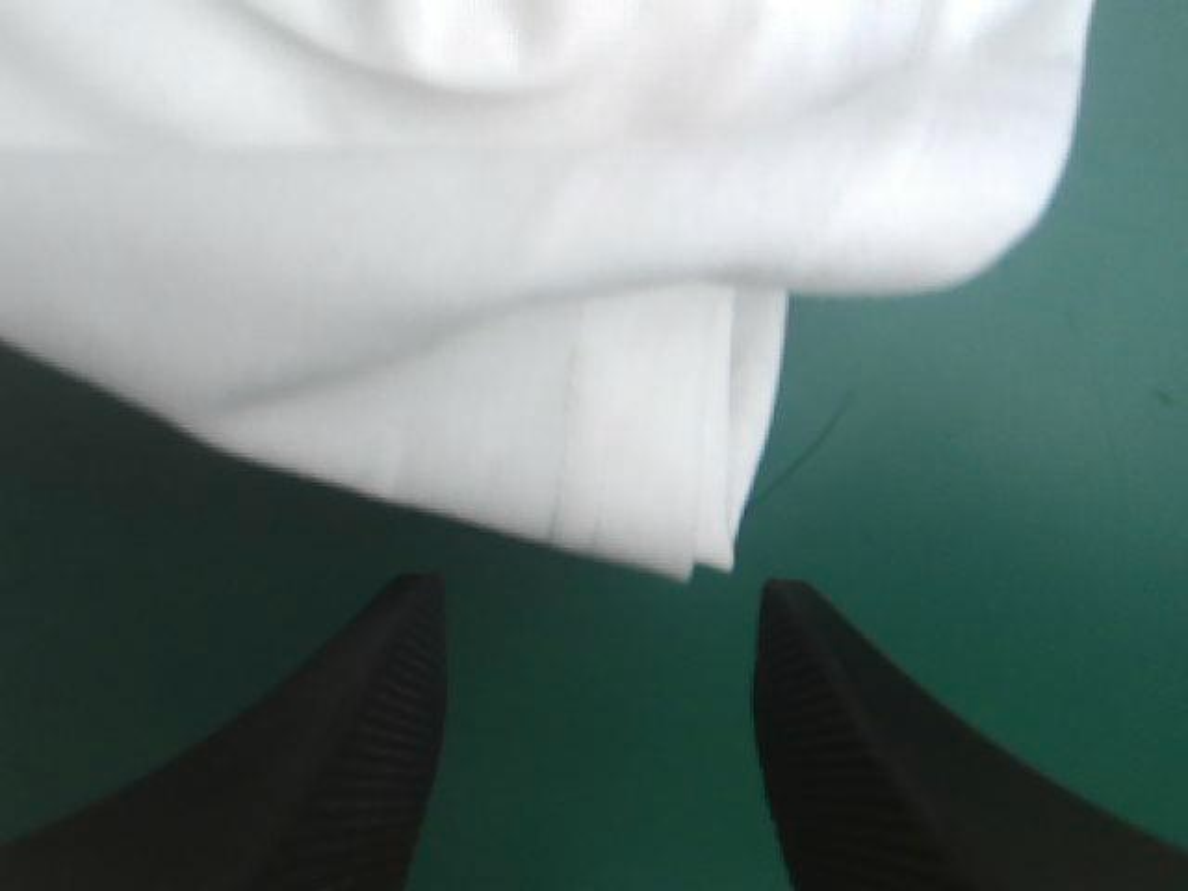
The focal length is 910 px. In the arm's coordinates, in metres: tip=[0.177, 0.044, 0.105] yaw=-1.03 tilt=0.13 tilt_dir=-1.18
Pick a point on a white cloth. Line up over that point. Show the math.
White cloth: pixel (459, 258)
Going straight down, the gripper lands at: (574, 521)
Gap right in the image ~ -0.018 m
Gap up in the image ~ 0.044 m
Image right, in the arm's axes = (cos(yaw), sin(yaw)) = (cos(-1.03), sin(-1.03)) = (0.515, -0.857)
Image up, in the arm's axes = (-sin(yaw), cos(yaw)) = (0.857, 0.515)
Move = gap right * image right + gap up * image up = -0.018 * (0.515, -0.857) + 0.044 * (0.857, 0.515) = (0.028, 0.038) m
Target = tip + move = (0.177, 0.044) + (0.028, 0.038) = (0.205, 0.082) m
Length of the move = sqrt(0.028**2 + 0.038**2) = 0.047 m
Lined up to begin with (within 0.02 m)? 0.047 >= 0.02, so no
